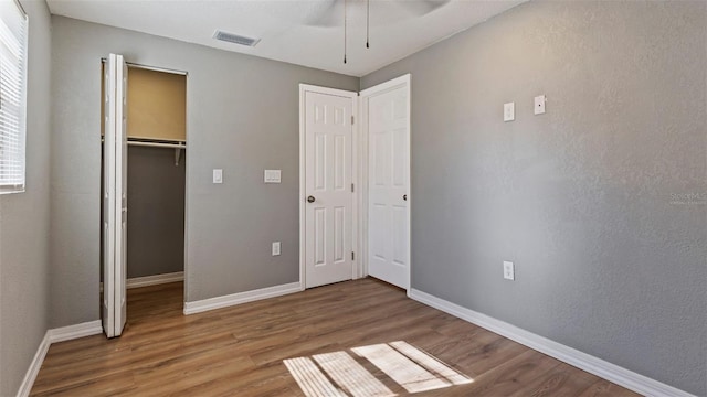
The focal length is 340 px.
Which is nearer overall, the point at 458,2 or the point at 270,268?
the point at 458,2

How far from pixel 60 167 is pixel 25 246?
87cm

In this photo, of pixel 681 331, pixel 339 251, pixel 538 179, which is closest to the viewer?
pixel 681 331

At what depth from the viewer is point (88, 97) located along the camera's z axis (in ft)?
8.33

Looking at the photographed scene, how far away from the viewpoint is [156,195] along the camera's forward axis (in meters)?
3.77

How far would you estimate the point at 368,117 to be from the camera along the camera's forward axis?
12.6 ft

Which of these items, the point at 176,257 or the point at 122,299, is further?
the point at 176,257

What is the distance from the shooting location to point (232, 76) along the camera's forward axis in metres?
3.14

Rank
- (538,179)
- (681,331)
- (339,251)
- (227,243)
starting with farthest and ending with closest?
(339,251) > (227,243) > (538,179) > (681,331)

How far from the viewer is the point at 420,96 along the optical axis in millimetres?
3166

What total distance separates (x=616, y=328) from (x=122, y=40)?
390 centimetres

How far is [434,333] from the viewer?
99.3 inches

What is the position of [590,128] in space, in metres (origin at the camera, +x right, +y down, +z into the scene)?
(1.40, -0.41, 2.01)

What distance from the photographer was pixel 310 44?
9.86ft

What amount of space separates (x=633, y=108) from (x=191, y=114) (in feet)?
10.3

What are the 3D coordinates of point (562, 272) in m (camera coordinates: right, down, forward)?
(1.32, 0.47, 2.16)

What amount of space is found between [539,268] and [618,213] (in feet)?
1.92

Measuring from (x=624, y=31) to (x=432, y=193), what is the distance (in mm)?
1664

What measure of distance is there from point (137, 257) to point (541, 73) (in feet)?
13.5

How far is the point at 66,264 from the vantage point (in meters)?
2.50

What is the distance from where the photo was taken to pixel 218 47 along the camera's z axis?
305 cm

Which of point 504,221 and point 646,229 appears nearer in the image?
point 646,229

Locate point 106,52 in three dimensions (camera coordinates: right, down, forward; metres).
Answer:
(-1.88, -1.12, 2.61)
